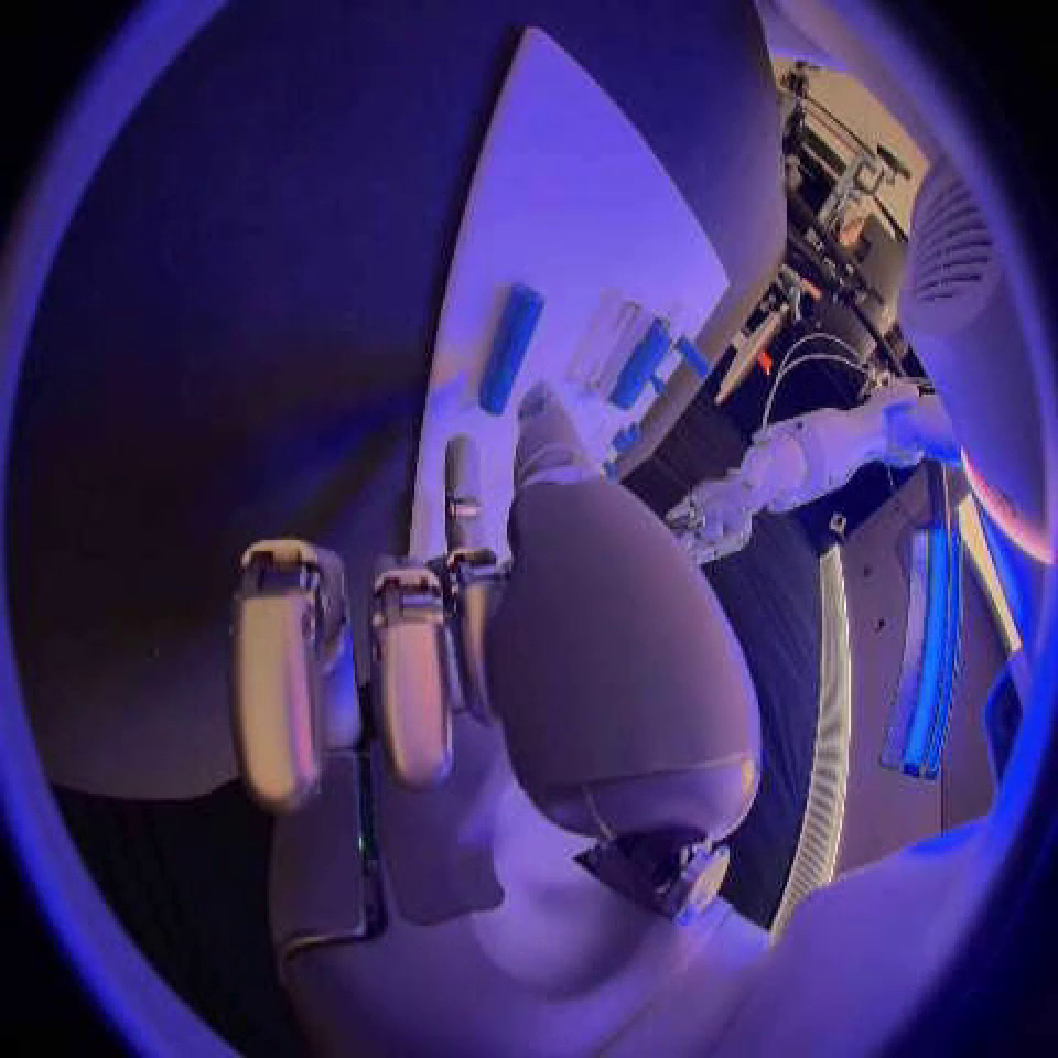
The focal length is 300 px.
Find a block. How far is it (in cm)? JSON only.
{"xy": [510, 347], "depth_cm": 11.7}
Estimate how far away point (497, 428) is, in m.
0.176
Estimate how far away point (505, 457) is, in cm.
20.9
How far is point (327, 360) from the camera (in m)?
0.080
